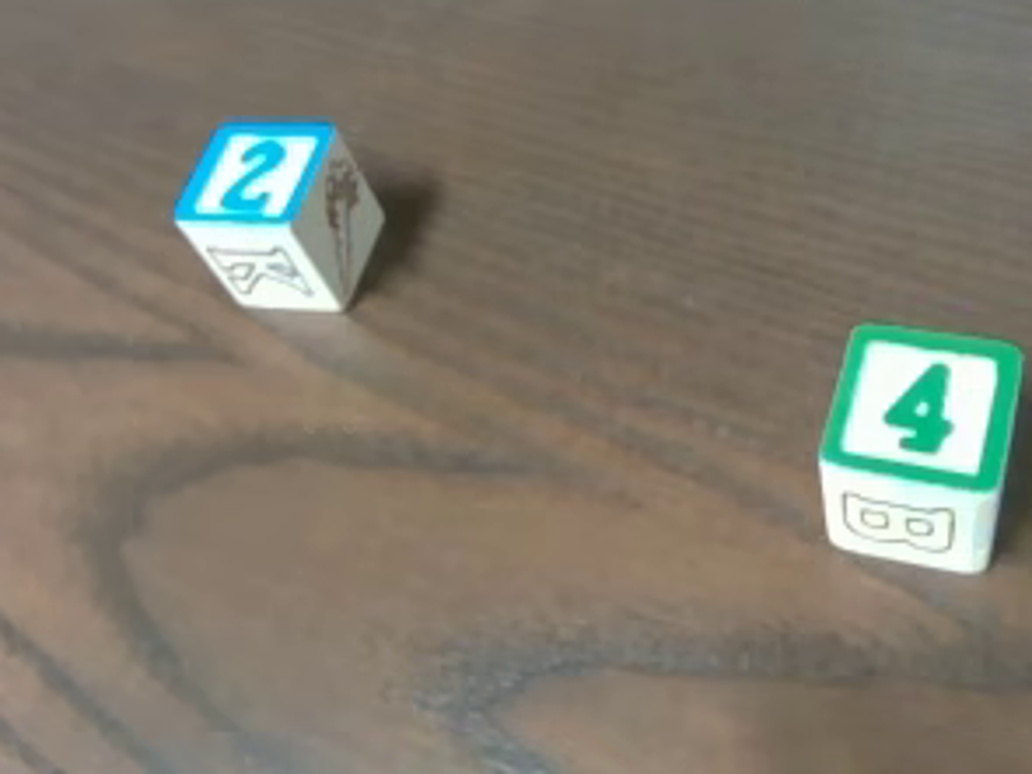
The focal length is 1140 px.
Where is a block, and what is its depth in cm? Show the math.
Location: (914, 453)
Opposite edges: (897, 558), (934, 333)
Span in the image = sqrt((934 - 897)^2 + (558 - 333)^2) = 228 px
Physical span: about 4.0 cm
Distance from the camera = focal length * physical span / span in the image = 1140 * 4.0 / 228 = 20.0 cm
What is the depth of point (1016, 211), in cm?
24.4
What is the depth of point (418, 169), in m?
0.281
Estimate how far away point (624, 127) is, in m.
0.276
